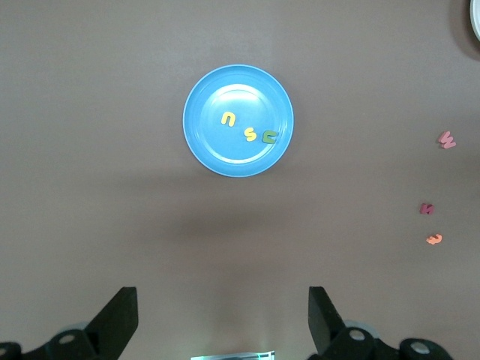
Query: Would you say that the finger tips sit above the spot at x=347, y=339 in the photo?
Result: yes
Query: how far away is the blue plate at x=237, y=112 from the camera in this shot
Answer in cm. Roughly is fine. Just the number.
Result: 53
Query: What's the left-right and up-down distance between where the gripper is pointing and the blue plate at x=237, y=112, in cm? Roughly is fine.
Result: 0 to the right; 16 up
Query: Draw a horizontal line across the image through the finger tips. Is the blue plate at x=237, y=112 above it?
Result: yes
